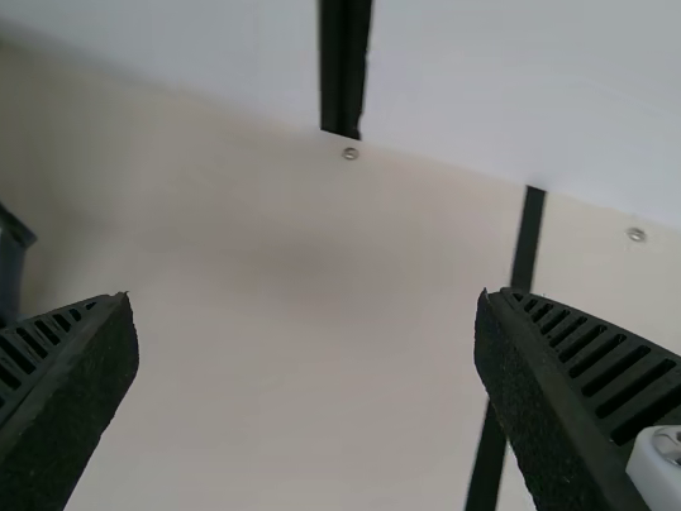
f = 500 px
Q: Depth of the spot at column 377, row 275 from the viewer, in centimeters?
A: 39.4
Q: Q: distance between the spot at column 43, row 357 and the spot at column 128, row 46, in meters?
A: 0.449
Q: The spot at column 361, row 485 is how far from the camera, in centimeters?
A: 31.7
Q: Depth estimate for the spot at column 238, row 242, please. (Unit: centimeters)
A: 40.5
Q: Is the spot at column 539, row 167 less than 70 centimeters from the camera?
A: yes
